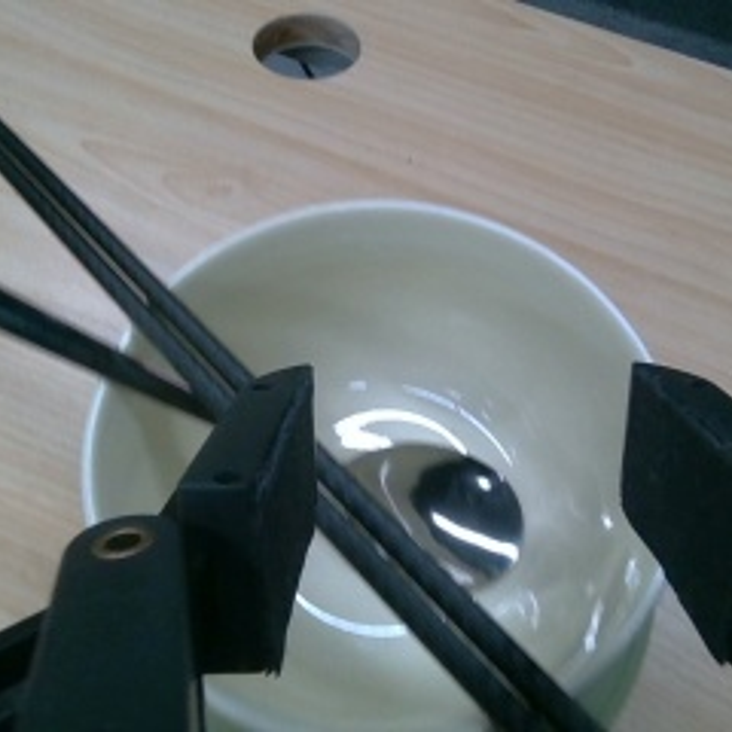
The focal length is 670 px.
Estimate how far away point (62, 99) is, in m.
0.28
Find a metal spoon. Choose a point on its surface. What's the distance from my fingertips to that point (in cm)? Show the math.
Where the fingertips would meet: at (466, 404), depth ~ 11.2 cm
Metal spoon: at (452, 498), depth ~ 17.1 cm
Ahead = object depth - fingertip depth = 17.1 - 11.2 = 5.9 cm
Right of the fingertips ~ 0.1 cm
Down from the fingertips ~ 2.8 cm
Straight-line distance = sqrt(ahead**2 + right**2 + down**2) = sqrt(5.9**2 + 0.1**2 + 2.8**2) = 6.5 cm
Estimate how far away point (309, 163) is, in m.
0.27
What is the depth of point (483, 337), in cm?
18.3
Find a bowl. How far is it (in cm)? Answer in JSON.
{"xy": [471, 349], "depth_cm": 18.6}
